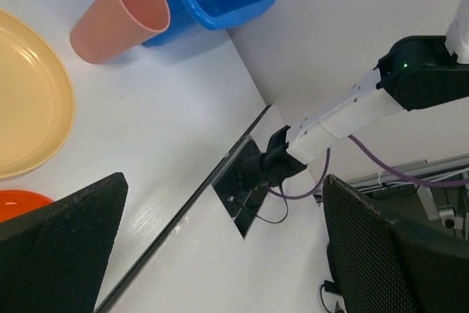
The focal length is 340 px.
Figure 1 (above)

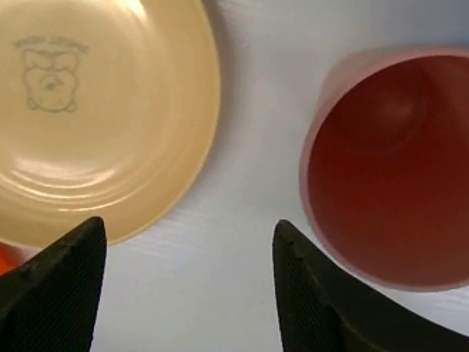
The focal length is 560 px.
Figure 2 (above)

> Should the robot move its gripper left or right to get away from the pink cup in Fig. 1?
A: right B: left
A: right
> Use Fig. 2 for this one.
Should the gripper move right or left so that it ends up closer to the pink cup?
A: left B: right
B: right
